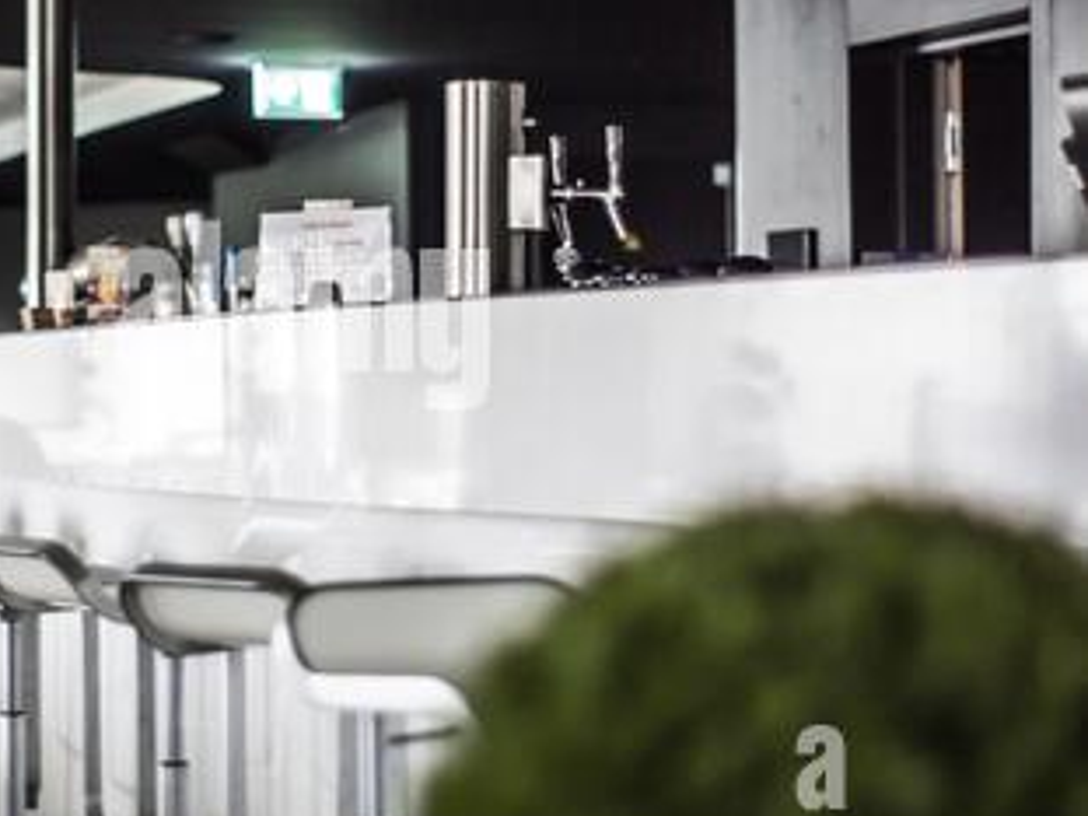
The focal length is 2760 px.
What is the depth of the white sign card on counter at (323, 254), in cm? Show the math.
Endpoints: (256, 254), (394, 254)
Physical size ≈ 26.6 cm
Size in pixels = 394 - 256 = 138 px
Depth = focal length × physical size / size in pixels = 2760 × 26.6 / 138 = 532.0 cm
